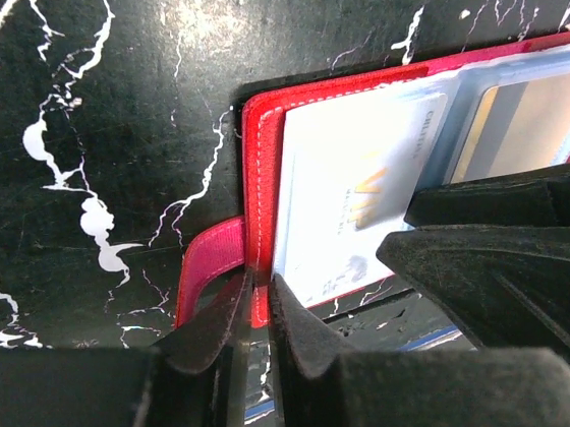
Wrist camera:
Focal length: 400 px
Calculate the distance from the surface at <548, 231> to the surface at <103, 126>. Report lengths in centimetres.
approx. 11.6 centimetres
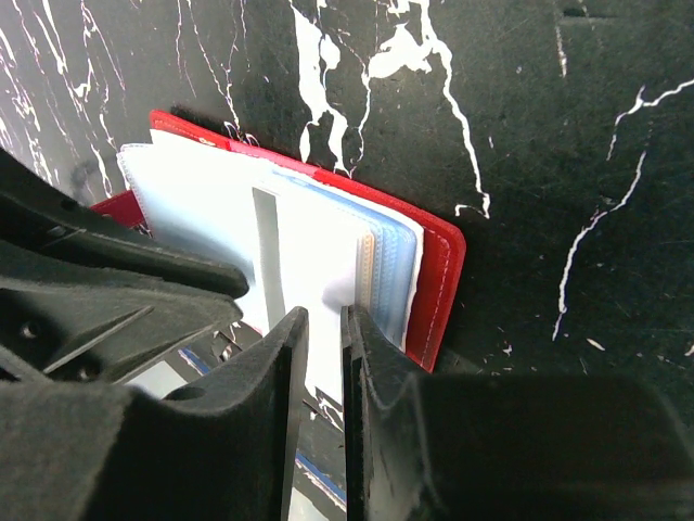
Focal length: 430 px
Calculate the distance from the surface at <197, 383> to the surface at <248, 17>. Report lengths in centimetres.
approx. 11.6 centimetres
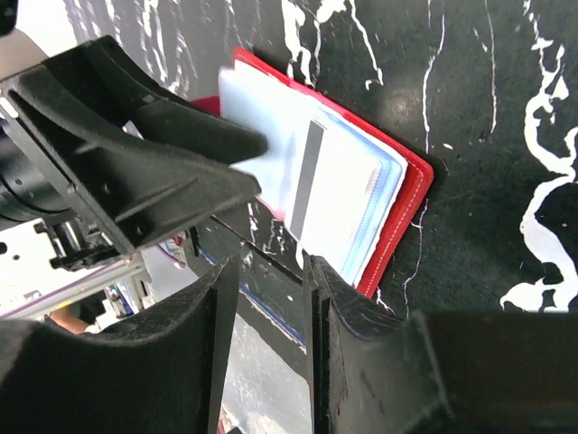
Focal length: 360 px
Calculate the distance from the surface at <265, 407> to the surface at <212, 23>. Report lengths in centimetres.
approx. 47.4 centimetres
